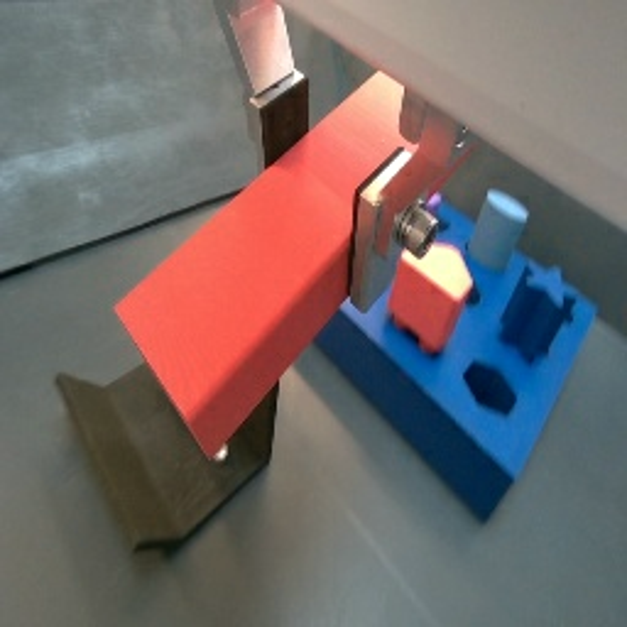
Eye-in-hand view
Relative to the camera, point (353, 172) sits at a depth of 13.8 centimetres.
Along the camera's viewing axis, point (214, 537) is 25.7 centimetres out.
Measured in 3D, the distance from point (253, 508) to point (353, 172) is 20.4 centimetres.
